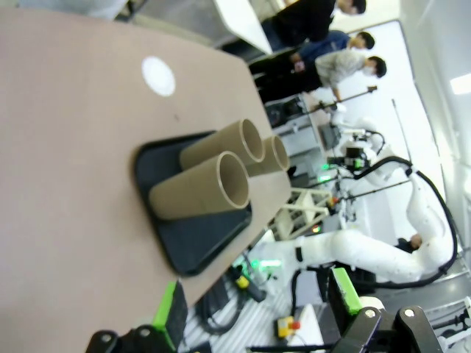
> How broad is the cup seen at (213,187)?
around 7.3 centimetres
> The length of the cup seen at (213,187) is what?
around 17.0 centimetres
